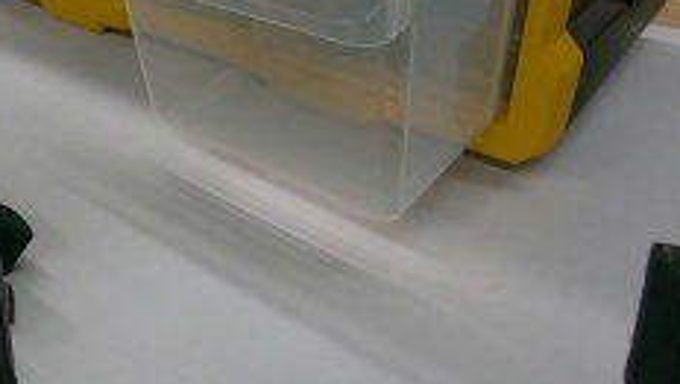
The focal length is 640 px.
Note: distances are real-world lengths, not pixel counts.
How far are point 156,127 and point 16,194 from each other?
0.231 feet

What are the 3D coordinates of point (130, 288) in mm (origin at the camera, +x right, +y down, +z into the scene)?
(-73, 34, 213)

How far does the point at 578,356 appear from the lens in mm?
192

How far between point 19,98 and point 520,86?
244 mm

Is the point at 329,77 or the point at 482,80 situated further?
the point at 482,80

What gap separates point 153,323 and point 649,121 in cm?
22.1

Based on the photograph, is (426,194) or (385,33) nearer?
(385,33)

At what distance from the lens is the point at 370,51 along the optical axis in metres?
0.173

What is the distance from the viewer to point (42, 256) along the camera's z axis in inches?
8.87

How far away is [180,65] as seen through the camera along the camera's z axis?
22.3 cm

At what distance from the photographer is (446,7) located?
6.99 inches

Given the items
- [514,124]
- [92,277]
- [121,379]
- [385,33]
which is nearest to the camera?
[385,33]

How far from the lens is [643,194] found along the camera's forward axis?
25.0 centimetres

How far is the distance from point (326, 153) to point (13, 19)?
300mm

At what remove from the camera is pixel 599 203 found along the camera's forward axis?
0.808 feet

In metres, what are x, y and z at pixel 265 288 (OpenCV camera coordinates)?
(-0.026, 0.033, 0.213)

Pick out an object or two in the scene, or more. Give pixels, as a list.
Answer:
- clear plastic drawer (329, 60)

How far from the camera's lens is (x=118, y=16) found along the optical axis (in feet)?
1.154
